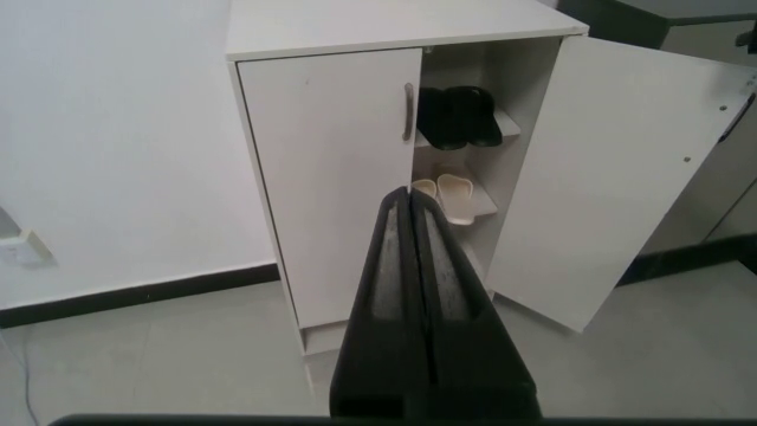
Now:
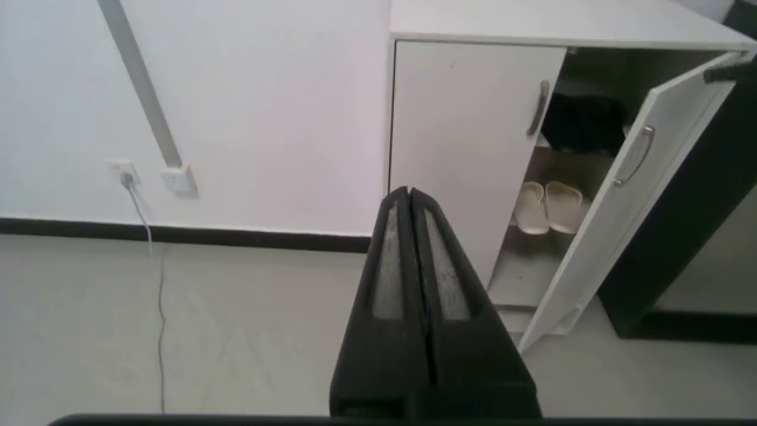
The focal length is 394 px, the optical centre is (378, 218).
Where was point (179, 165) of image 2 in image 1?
[17, 233]
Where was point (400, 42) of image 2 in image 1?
[241, 63]
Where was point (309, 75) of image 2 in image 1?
[159, 105]
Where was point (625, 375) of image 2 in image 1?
[542, 342]
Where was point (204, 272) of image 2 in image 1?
[83, 348]
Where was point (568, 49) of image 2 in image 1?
[423, 49]
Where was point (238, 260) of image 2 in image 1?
[125, 324]
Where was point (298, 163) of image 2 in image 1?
[172, 203]
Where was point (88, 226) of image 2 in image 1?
out of view
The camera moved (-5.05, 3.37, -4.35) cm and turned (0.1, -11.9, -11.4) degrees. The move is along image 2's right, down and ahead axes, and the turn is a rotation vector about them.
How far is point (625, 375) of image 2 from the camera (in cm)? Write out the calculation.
Match in image 1: (542, 342)
Lens distortion: small
With the camera's turn undone = (542, 342) rotated by (-0.1, 11.9, 11.4) degrees = (615, 399)
Shift in y = 399 - 375 = 24 px
Pixels from centre = 399 - 218 = 181 px
Depth = (focal length × move down - pixels from centre × move ahead) / shift = (394 × 3.37 - 181 × (-4.35)) / 24 = (1327.78 - (-787.35)) / 24 = 2115.13 / 24 = 88.1 cm
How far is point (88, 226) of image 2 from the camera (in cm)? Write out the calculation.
Match in image 1: out of view, so can't triangulate
Depth by eye ≈ 109.6 cm
